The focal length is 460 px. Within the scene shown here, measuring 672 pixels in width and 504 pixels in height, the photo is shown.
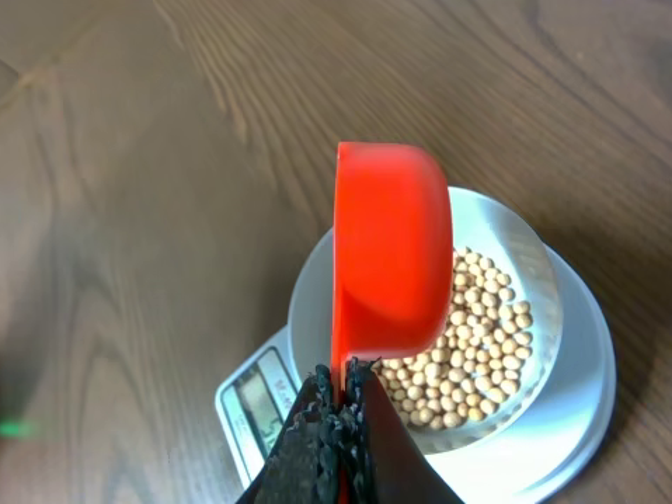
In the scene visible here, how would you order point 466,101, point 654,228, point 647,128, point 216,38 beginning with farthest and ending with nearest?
point 216,38
point 466,101
point 647,128
point 654,228

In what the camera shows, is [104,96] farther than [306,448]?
Yes

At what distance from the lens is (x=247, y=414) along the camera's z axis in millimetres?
287

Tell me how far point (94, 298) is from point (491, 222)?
1.257ft

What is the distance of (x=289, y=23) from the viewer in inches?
18.59

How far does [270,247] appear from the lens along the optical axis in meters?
0.358

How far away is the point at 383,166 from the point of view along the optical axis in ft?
0.342

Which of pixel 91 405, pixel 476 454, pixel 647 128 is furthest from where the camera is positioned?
pixel 91 405

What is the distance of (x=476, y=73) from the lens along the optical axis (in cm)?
33.6

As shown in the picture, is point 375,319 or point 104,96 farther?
point 104,96

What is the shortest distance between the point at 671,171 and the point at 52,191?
2.028ft

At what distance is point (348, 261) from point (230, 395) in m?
0.235

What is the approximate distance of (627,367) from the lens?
22.3cm

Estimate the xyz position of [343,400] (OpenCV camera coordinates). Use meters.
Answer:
(0.001, 0.028, 0.086)

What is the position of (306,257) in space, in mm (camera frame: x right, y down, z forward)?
(-22, 4, 338)

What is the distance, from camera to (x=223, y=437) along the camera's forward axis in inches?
12.10

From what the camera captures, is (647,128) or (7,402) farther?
(7,402)

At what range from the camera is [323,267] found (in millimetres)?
232

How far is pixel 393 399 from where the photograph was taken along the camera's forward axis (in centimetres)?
21.8

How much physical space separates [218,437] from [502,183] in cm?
25.4

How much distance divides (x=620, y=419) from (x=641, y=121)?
0.558 ft

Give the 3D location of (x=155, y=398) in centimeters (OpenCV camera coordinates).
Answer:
(-14.0, 11.3, 34.9)

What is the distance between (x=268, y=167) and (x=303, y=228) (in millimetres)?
79
